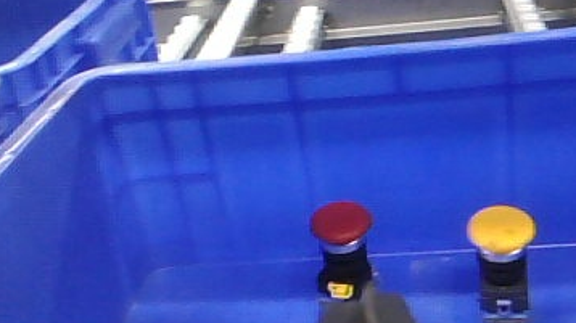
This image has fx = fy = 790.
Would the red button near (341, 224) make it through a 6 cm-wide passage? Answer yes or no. Yes
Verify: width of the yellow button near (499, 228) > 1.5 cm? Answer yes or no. Yes
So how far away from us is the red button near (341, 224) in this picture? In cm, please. 47.9
